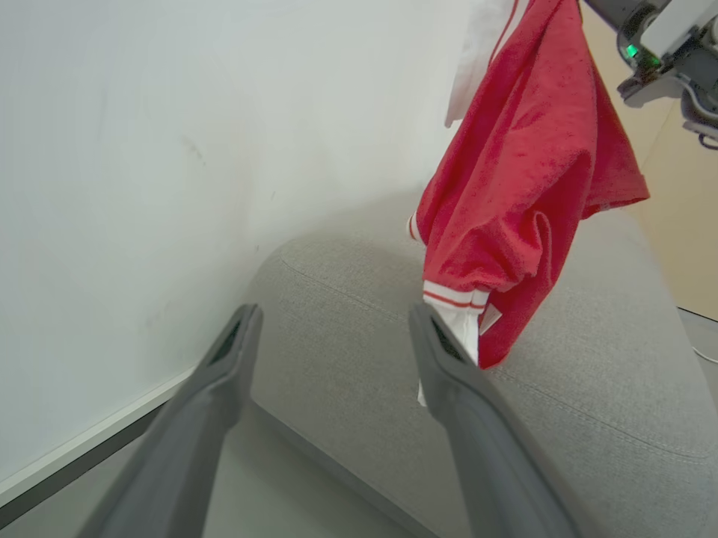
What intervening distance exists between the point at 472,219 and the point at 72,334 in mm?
453

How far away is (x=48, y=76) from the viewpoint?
302 millimetres

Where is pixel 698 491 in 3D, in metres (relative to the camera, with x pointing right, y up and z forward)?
(0.293, -0.192, 0.317)

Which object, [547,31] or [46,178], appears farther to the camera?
[46,178]

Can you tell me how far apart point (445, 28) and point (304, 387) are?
96.3cm

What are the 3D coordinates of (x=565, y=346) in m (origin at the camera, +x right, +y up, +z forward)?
(0.208, -0.079, 0.385)

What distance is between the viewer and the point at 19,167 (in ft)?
0.999

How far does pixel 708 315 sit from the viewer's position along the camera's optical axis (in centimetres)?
143.3

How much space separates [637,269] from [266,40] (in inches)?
24.65

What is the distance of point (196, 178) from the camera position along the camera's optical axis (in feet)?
1.572

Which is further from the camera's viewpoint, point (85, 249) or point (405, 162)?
point (405, 162)

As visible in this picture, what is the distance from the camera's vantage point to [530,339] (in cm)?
38.7

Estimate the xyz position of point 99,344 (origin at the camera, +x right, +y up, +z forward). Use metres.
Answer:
(-0.331, -0.097, 0.435)

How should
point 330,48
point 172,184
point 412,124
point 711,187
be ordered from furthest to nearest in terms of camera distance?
point 711,187, point 412,124, point 330,48, point 172,184

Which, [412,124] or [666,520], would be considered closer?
[666,520]

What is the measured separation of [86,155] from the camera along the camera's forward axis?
0.352 metres

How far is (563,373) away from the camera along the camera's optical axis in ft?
1.183

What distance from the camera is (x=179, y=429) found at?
2.51 inches

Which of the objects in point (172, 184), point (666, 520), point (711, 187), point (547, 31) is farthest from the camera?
point (711, 187)

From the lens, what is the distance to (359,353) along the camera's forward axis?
1.348 ft

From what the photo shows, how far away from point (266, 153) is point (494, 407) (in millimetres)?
574

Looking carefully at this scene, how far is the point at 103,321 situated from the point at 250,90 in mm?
366

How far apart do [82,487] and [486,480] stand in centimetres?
62.2
